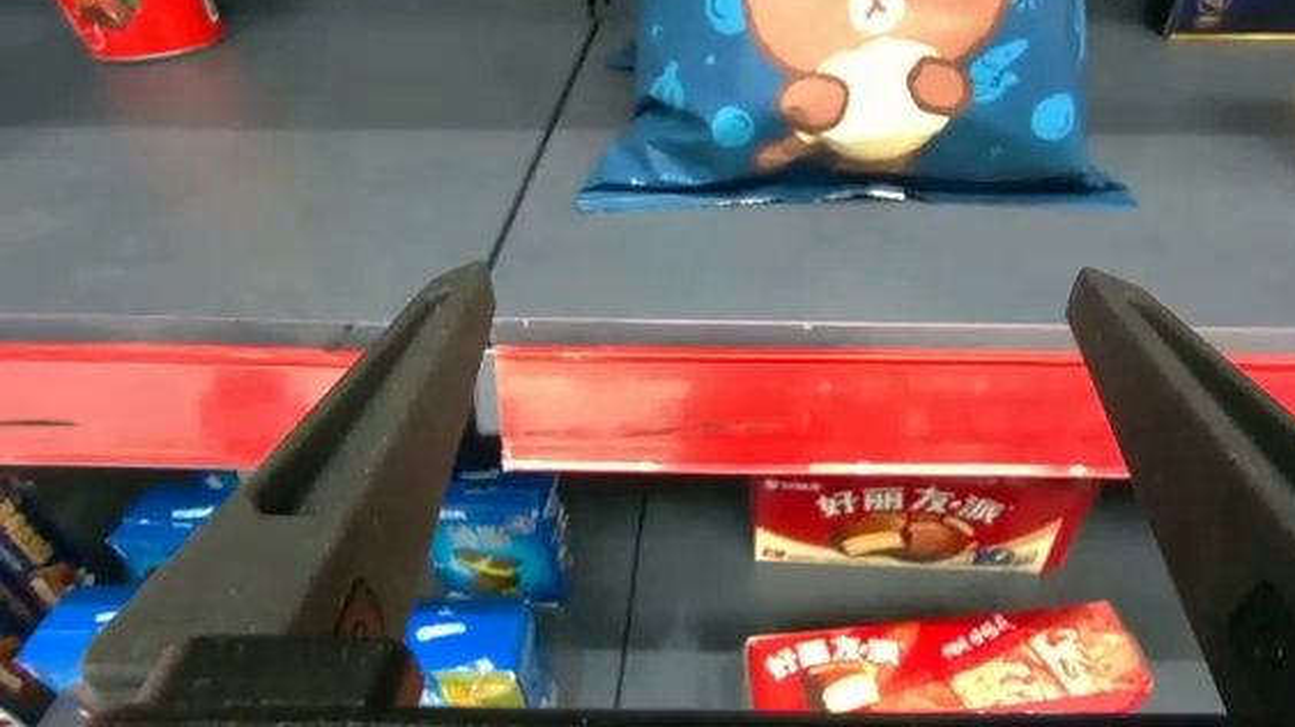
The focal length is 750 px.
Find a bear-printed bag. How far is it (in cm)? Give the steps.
Pixel: (852, 37)
Edge pixels: (631, 55), (1087, 49)
Apparent size = √((1087 - 631)² + (55 - 49)²) = 456 px
True size ≈ 15.8 cm
Depth = focal length · true size / apparent size = 750 · 15.8 / 456 = 26.0 cm
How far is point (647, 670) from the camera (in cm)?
56.0
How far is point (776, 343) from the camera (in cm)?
23.0
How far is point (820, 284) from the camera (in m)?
0.245
